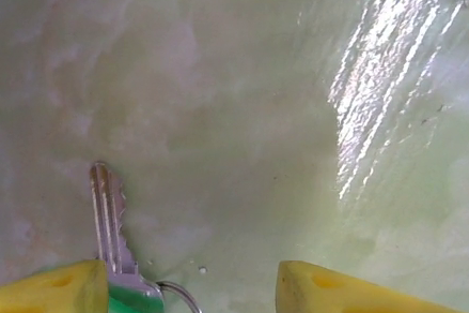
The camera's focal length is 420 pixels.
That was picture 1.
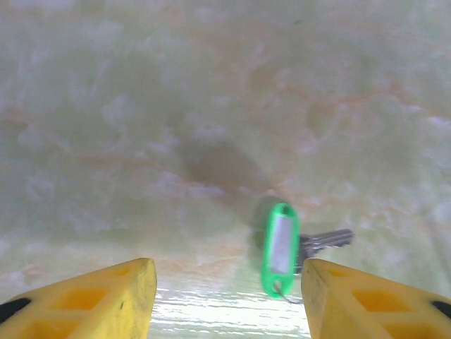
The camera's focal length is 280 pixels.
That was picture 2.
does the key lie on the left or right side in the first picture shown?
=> Left.
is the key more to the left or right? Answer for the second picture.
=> Right.
